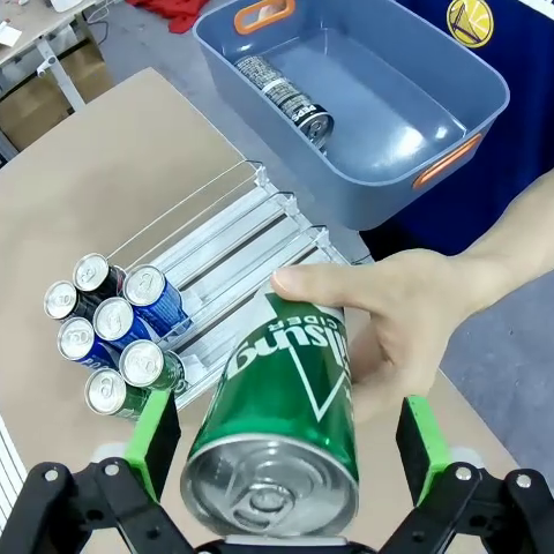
### is the blue can at <155, 299> more than 0.02m across
1. Yes
2. No
1

### If the blue can at <155, 299> stays put, which way does the green can at <264, 453> go to reach it, right or left?
1. right
2. left
2

### Direction in the image for moving the blue can at <155, 299> to the green can at <264, 453>? Select up or down.
1. up
2. down
2

### Which way does the blue can at <155, 299> need to move relative to the camera to reach the green can at <264, 453>, farther or closer?
1. closer
2. farther
1

